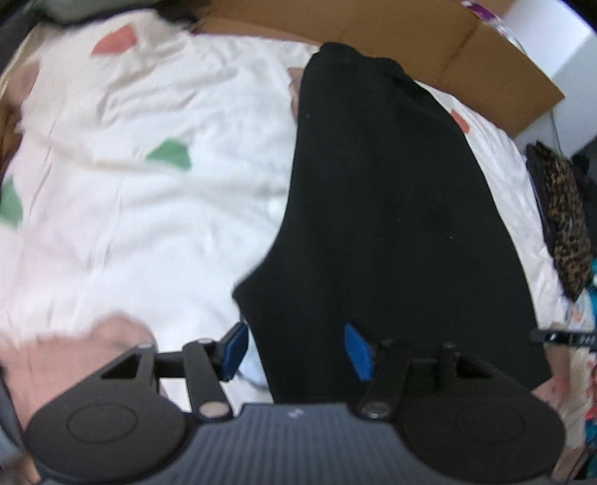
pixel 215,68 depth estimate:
271 mm
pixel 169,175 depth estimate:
209 mm
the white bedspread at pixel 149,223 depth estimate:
197 mm
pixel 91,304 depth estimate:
163 mm
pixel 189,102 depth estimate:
248 mm
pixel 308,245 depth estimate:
208 mm
